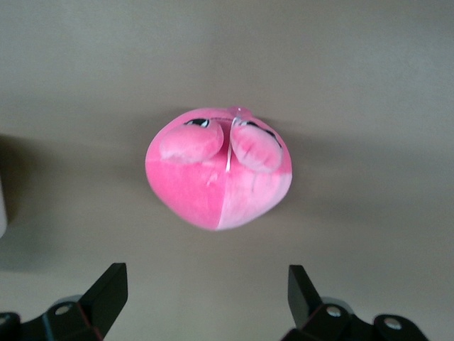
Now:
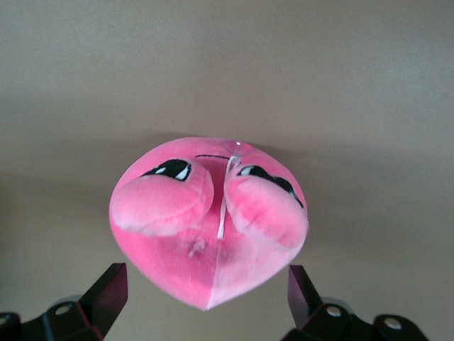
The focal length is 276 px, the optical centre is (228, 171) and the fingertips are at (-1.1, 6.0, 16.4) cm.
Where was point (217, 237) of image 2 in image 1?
[225, 170]
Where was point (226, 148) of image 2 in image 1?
[231, 113]
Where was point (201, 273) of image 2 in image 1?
[215, 198]
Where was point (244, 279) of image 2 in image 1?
[244, 204]
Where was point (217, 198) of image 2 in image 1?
[225, 143]
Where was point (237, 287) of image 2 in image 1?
[240, 208]
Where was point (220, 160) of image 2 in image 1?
[226, 121]
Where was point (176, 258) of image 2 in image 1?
[198, 187]
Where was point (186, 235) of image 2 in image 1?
[205, 170]
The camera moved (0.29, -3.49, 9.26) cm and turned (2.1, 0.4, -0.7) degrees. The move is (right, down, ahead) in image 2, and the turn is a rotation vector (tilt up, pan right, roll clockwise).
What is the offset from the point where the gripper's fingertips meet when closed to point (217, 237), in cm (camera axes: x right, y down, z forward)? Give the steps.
In image 1: (225, 170)
Lens distortion: small
With the camera's turn undone = (225, 170) rotated by (-2.1, -0.4, 0.7) degrees = (223, 180)
Parallax in y = 180 - 237 = -57 px
Pixels from centre = 180 - 171 = 9 px
Depth = (focal length * move down - pixels from centre * move ahead) / parallax = (276 * (-3.49) - 9 * 9.26) / (-57) = (-963.24 - 83.34) / (-57) = -1046.58 / (-57) = 18.4 cm
Right of the camera = (x - centre x) * depth / focal length = (217 - 228) * 18.4 / 276 = -0.7 cm
Down from the camera = (y - centre y) * depth / focal length = (237 - 171) * 18.4 / 276 = 4.4 cm
From the fingertips = (right, down, depth) - fingertips = (-0.7, 4.4, 18.4) - (-1.1, 6.0, 16.4) = (0.4, -1.6, 2.0) cm
Between the fingers? no
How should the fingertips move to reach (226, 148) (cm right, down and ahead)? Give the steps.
In image 1: (231, 113)
Lens distortion: small
With the camera's turn undone = (231, 113) rotated by (-2.1, -0.4, 0.7) degrees = (230, 124)
Parallax in y = 124 - 148 = -24 px
Pixels from centre = 124 - 171 = -47 px
Depth = (focal length * move down - pixels from centre * move ahead) / parallax = (276 * (-3.49) - (-47) * 9.26) / (-24) = (-963.24 - (-435.22)) / (-24) = -528.02 / (-24) = 22.0 cm
Right of the camera = (x - centre x) * depth / focal length = (226 - 228) * 22.0 / 276 = -0.2 cm
Down from the camera = (y - centre y) * depth / focal length = (148 - 171) * 22.0 / 276 = -1.8 cm
From the fingertips = (right, down, depth) - fingertips = (-0.2, -1.8, 22.0) - (-1.1, 6.0, 16.4) = (0.9, -7.8, 5.6) cm
Between the fingers? no
